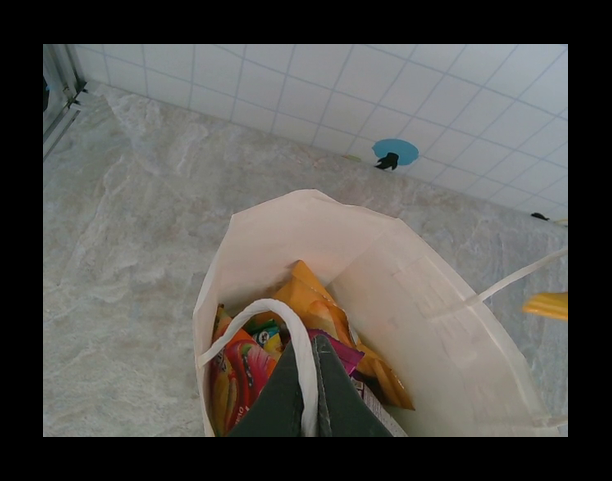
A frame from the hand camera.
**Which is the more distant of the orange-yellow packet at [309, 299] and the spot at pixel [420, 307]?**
orange-yellow packet at [309, 299]

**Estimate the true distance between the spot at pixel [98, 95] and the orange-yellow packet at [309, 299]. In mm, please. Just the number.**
490

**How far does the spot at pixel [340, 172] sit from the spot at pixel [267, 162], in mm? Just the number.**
134

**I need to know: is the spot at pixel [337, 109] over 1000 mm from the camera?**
No.

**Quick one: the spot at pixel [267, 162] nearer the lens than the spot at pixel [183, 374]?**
No.

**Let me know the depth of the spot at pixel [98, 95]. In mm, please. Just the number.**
504

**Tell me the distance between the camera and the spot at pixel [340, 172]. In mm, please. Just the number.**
578

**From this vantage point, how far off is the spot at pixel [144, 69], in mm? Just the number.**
511

